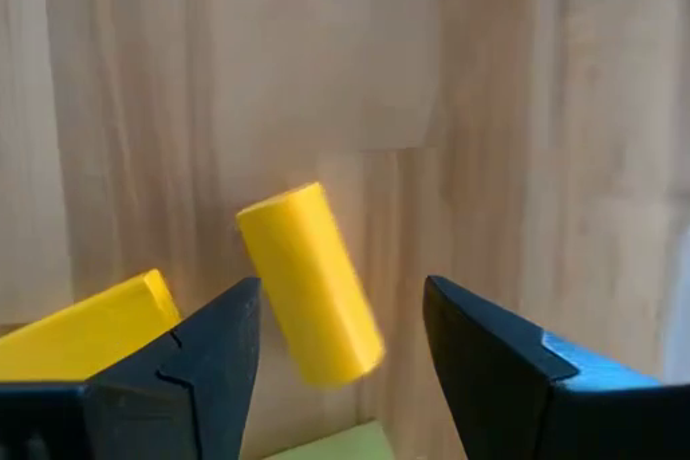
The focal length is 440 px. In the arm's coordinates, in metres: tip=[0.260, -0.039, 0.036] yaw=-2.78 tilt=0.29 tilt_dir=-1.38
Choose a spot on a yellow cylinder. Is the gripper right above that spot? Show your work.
Yellow cylinder: at (311, 303)
Going straight down, the gripper lands at: (340, 278)
Error right in the picture: about -0.009 m
Error up in the picture: about -0.007 m
Picture right, in the arm's axes = (cos(yaw), sin(yaw)) = (cos(-2.78), sin(-2.78)) = (-0.935, -0.354)
Picture up, in the arm's axes = (-sin(yaw), cos(yaw)) = (0.354, -0.935)
Move = error right * picture right + error up * picture up = -0.009 * (-0.935, -0.354) + (-0.007) * (0.354, -0.935) = (0.006, 0.010) m
New position = tip + move = (0.260, -0.039) + (0.006, 0.010) = (0.266, -0.029) m
Distance to move = sqrt(0.006^2 + 0.010^2) = 0.012 m
Lined up (within 0.02 m)? 0.012 < 0.02, so yes
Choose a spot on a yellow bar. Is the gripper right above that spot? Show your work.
Yellow bar: at (64, 331)
Going straight down, the gripper lands at: (340, 278)
Error right in the picture: about -0.089 m
Error up in the picture: about -0.022 m
Picture right, in the arm's axes = (cos(yaw), sin(yaw)) = (cos(-2.78), sin(-2.78)) = (-0.935, -0.354)
Picture up, in the arm's axes = (-sin(yaw), cos(yaw)) = (0.354, -0.935)
Move = error right * picture right + error up * picture up = -0.089 * (-0.935, -0.354) + (-0.022) * (0.354, -0.935) = (0.075, 0.052) m
New position = tip + move = (0.260, -0.039) + (0.075, 0.052) = (0.335, 0.013) m
Distance to move = sqrt(0.075^2 + 0.052^2) = 0.091 m
Lined up (within 0.02 m)? 0.091 >= 0.02, so no
